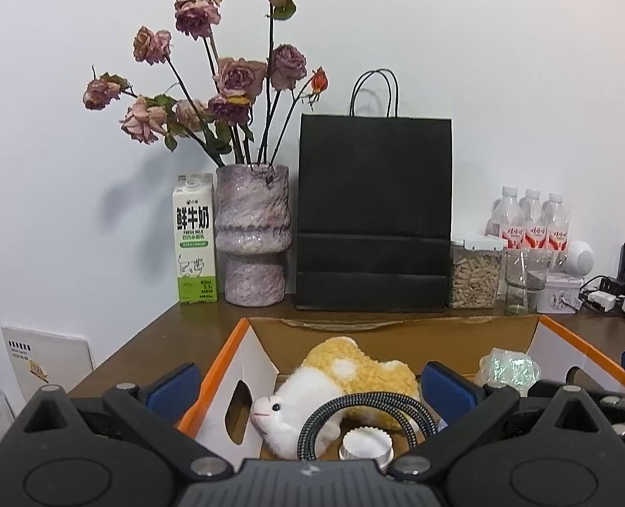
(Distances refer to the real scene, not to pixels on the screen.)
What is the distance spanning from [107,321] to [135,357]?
1.491 ft

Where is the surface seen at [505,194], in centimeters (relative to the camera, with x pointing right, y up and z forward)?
(37.6, 12.1, 60.1)

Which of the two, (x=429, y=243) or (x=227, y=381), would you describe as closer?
(x=227, y=381)

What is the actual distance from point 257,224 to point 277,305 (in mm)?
147

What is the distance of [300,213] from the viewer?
558mm

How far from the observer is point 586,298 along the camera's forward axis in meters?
0.56

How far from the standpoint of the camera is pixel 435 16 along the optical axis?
0.57 metres

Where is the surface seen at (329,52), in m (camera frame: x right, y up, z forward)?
(0.034, 0.401, 0.607)

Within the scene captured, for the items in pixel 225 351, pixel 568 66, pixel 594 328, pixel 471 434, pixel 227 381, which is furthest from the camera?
pixel 568 66

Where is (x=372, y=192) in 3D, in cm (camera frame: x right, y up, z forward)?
(9.6, 9.8, 54.6)

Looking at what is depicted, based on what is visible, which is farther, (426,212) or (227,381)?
(426,212)

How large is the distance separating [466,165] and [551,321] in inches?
16.14

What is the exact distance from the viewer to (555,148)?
0.60m

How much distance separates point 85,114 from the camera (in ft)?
2.16

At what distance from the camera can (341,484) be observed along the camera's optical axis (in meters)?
0.05

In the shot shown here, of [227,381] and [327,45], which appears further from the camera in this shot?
[327,45]

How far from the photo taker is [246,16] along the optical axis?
60.1 centimetres

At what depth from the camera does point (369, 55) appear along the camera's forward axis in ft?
1.98

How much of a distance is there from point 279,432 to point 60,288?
83.2 cm

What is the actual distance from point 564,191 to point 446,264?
378 millimetres

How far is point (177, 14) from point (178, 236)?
37.2 cm

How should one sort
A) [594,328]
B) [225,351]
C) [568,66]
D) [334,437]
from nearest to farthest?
[334,437], [225,351], [594,328], [568,66]

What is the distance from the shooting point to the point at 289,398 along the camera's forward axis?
229mm
